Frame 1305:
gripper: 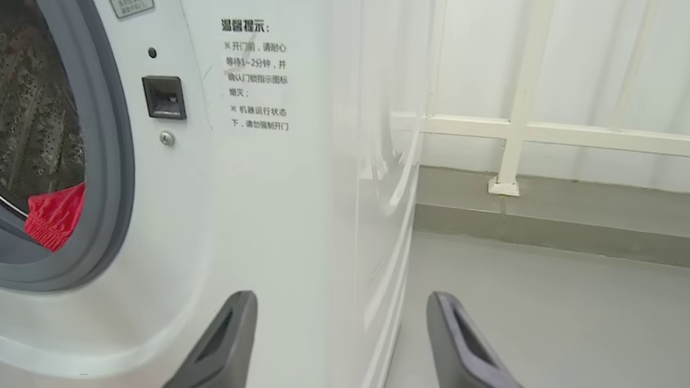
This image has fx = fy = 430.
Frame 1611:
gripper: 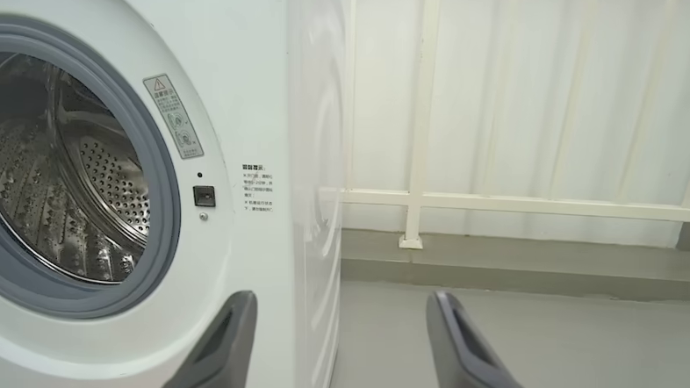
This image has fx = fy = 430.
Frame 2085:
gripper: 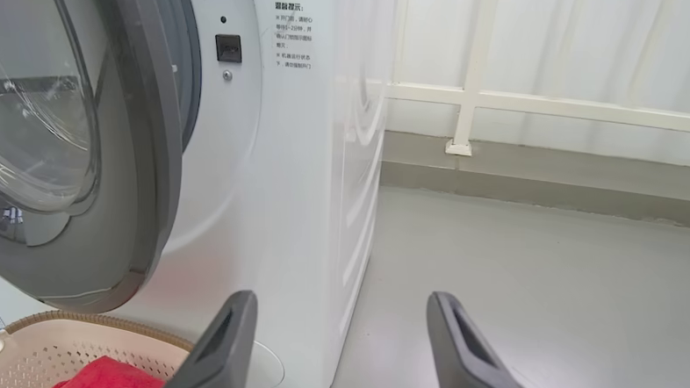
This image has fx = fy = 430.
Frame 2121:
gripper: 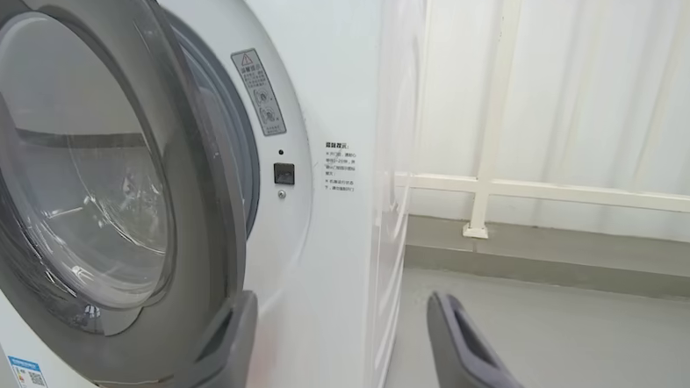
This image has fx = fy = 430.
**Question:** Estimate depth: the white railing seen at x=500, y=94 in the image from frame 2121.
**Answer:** 42.9 inches

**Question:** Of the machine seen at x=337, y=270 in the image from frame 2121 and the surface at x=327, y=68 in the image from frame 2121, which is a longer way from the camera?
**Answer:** The machine seen at x=337, y=270 in the image from frame 2121

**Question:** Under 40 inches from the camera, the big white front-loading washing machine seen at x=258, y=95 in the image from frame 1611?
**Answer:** Yes

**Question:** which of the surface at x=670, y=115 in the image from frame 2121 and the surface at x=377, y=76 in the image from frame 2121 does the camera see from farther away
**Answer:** The surface at x=670, y=115 in the image from frame 2121

